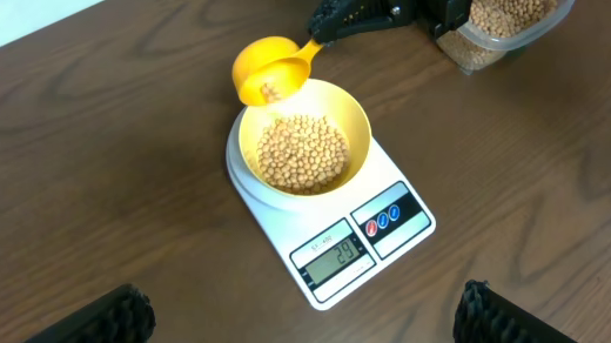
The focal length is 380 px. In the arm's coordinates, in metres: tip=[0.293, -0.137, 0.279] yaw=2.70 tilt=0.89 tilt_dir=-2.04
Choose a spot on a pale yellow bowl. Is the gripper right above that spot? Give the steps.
Pale yellow bowl: pixel (321, 99)
Where the gripper would land: (292, 338)
Gap right in the picture: about 0.022 m
Gap up in the picture: about 0.215 m
Picture right, in the arm's axes = (cos(yaw), sin(yaw)) = (cos(2.70), sin(2.70)) = (-0.904, 0.427)
Picture up, in the arm's axes = (-sin(yaw), cos(yaw)) = (-0.427, -0.904)
Move = gap right * picture right + gap up * picture up = 0.022 * (-0.904, 0.427) + 0.215 * (-0.427, -0.904) = (-0.112, -0.185) m
New position = tip + move = (0.293, -0.137) + (-0.112, -0.185) = (0.181, -0.322) m
Distance to move = sqrt((-0.112)^2 + (-0.185)^2) = 0.216 m
Lined up (within 0.02 m)? 0.216 >= 0.02, so no
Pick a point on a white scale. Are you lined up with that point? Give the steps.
White scale: pixel (342, 234)
Where the gripper would land: (292, 338)
Gap right in the picture: about 0.046 m
Gap up in the picture: about 0.094 m
Picture right, in the arm's axes = (cos(yaw), sin(yaw)) = (cos(2.70), sin(2.70)) = (-0.904, 0.427)
Picture up, in the arm's axes = (-sin(yaw), cos(yaw)) = (-0.427, -0.904)
Move = gap right * picture right + gap up * picture up = 0.046 * (-0.904, 0.427) + 0.094 * (-0.427, -0.904) = (-0.082, -0.065) m
New position = tip + move = (0.293, -0.137) + (-0.082, -0.065) = (0.211, -0.202) m
Distance to move = sqrt((-0.082)^2 + (-0.065)^2) = 0.105 m
Lined up (within 0.02 m)? 0.105 >= 0.02, so no
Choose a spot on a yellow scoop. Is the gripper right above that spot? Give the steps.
Yellow scoop: pixel (272, 69)
Where the gripper would land: (292, 338)
Gap right in the picture: about -0.022 m
Gap up in the picture: about 0.190 m
Picture right, in the arm's axes = (cos(yaw), sin(yaw)) = (cos(2.70), sin(2.70)) = (-0.904, 0.427)
Picture up, in the arm's axes = (-sin(yaw), cos(yaw)) = (-0.427, -0.904)
Move = gap right * picture right + gap up * picture up = -0.022 * (-0.904, 0.427) + 0.190 * (-0.427, -0.904) = (-0.061, -0.181) m
New position = tip + move = (0.293, -0.137) + (-0.061, -0.181) = (0.232, -0.318) m
Distance to move = sqrt((-0.061)^2 + (-0.181)^2) = 0.191 m
Lined up (within 0.02 m)? 0.191 >= 0.02, so no
